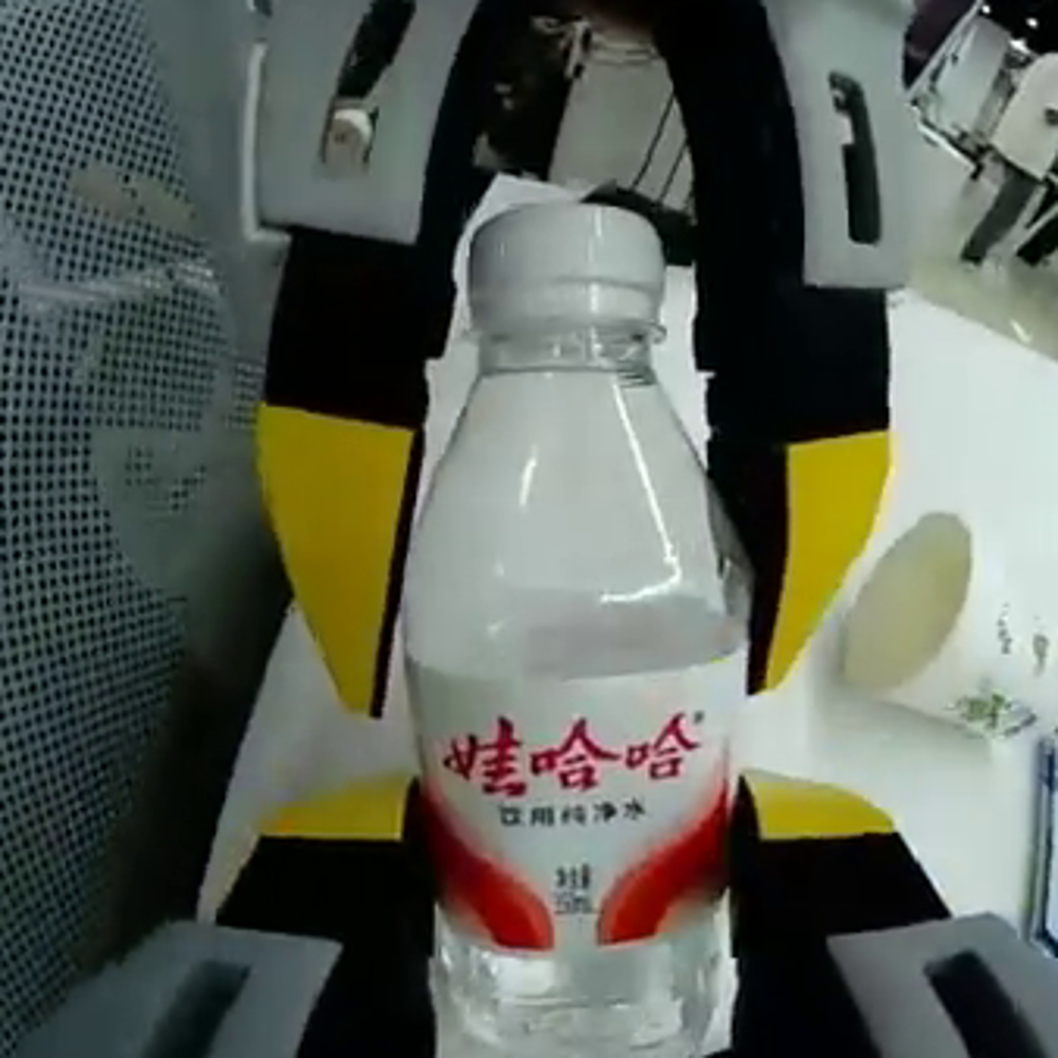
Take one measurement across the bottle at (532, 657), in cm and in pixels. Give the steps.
Physical size ≈ 4.8 cm
Edge pixels: (407, 651), (744, 668)
Size in the image = √((744 − 407)² + (668 − 651)²) = 337 px
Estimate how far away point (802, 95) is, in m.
0.08
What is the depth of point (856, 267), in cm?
9.1
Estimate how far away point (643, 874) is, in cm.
8.5
